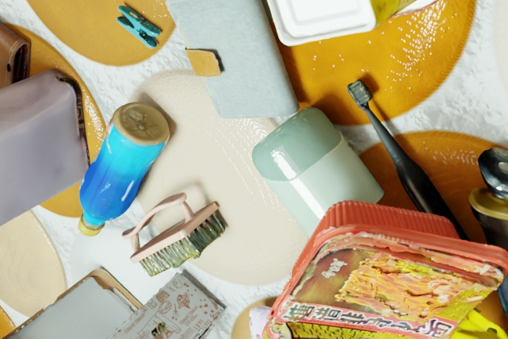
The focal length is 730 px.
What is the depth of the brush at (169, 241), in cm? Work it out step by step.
Opposite edges: (130, 256), (221, 214)
True span parallel to the image plane ≈ 11.6 cm
Span in pixels = √((221 − 130)² + (256 − 214)²) = 100 px
Depth = focal length × true span ÷ span in pixels = 730 × 11.6 ÷ 100 = 84.7 cm
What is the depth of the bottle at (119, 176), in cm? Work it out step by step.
Opposite edges: (151, 105), (87, 235)
True span parallel to the image plane ≈ 16.9 cm
Span in pixels = √((151 − 87)² + (235 − 105)²) = 145 px
Depth = focal length × true span ÷ span in pixels = 730 × 16.9 ÷ 145 = 85.1 cm
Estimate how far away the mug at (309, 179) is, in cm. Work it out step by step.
Opposite edges: (305, 107), (377, 202)
True span parallel to the image plane ≈ 11.2 cm
Span in pixels = √((377 − 305)² + (202 − 107)²) = 119 px
Depth = focal length × true span ÷ span in pixels = 730 × 11.2 ÷ 119 = 68.7 cm
